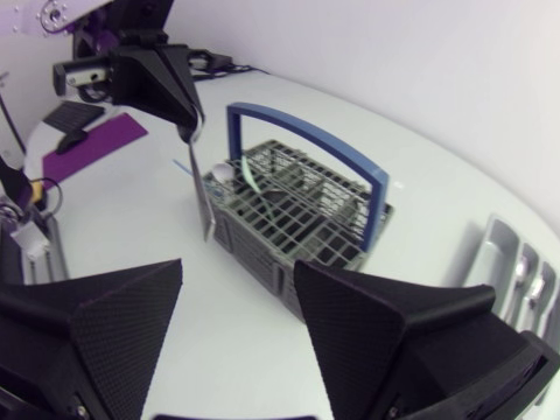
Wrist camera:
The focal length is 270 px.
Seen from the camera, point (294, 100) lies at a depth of 79.1 cm.
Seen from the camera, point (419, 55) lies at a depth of 54.3 cm.
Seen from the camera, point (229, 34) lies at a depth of 99.0 cm.
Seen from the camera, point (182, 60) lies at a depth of 18.2 cm.
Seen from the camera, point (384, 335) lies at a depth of 5.6 cm.
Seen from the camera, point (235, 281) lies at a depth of 37.0 cm.
